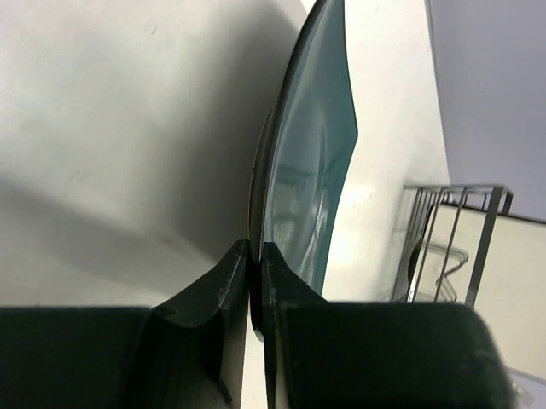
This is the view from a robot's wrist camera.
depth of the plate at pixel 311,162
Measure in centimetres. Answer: Roughly 18.1 cm
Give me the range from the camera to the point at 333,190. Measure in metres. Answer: Roughly 0.223 m
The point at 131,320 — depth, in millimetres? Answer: Roughly 38 mm
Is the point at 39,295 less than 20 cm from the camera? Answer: Yes
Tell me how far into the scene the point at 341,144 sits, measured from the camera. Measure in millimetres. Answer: Roughly 218 mm
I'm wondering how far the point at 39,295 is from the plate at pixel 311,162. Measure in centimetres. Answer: Roughly 14.0 cm
